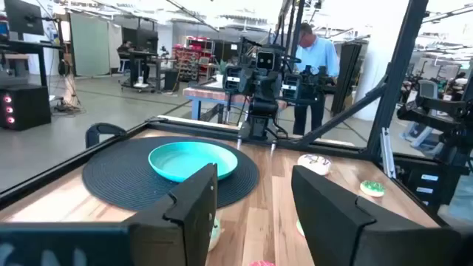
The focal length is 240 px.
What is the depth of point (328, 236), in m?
0.075
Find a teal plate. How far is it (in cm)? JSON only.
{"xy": [194, 160], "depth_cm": 59.3}
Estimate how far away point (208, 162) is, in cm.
59.2
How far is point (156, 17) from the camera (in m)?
4.812
